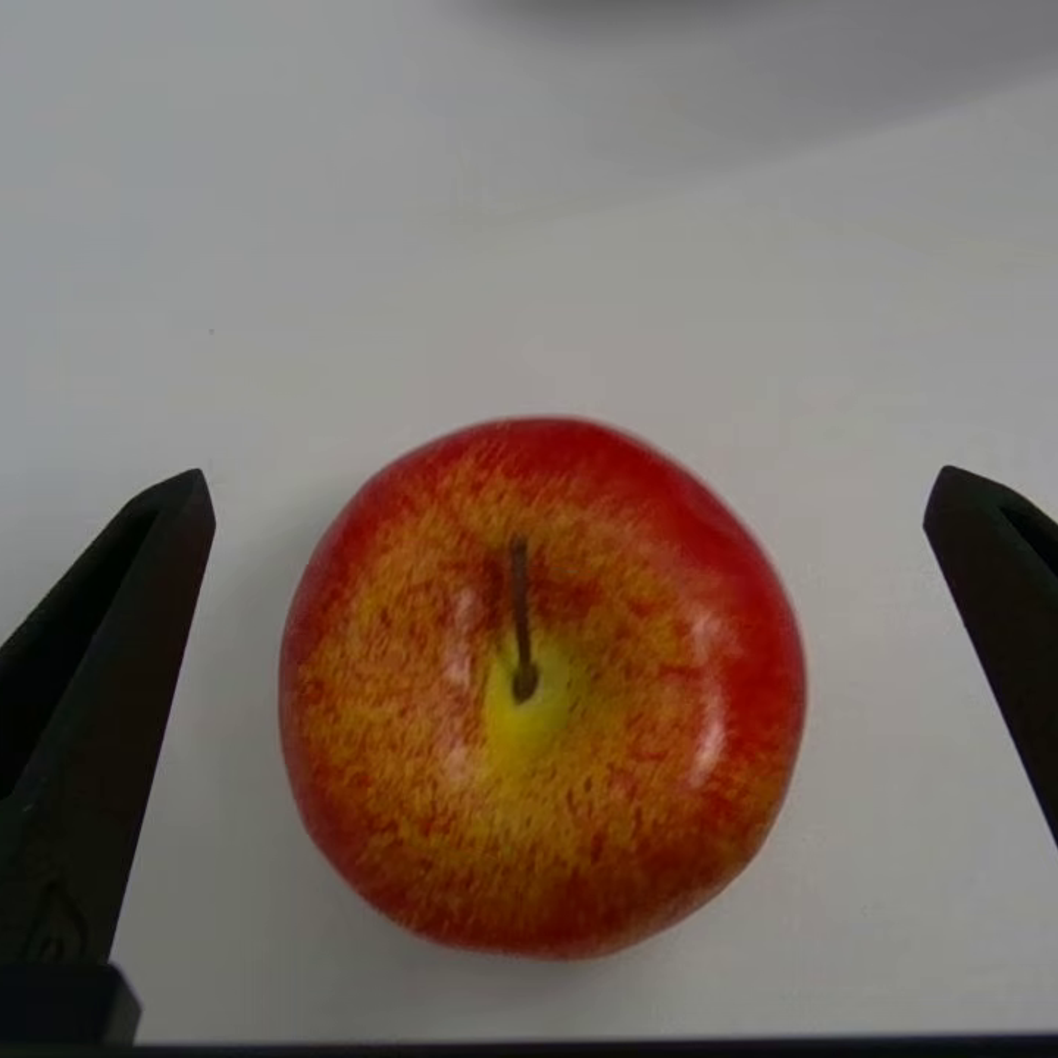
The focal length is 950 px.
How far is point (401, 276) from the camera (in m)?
0.216
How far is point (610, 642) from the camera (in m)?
0.123
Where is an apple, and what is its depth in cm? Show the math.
Position in the image: (545, 648)
Endpoints: (508, 953), (576, 421)
Apparent size = √((576 - 508)² + (953 - 421)²) = 536 px
Real size ≈ 7.2 cm
Depth = focal length · real size / apparent size = 950 · 7.2 / 536 = 12.8 cm
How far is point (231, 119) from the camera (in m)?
0.233
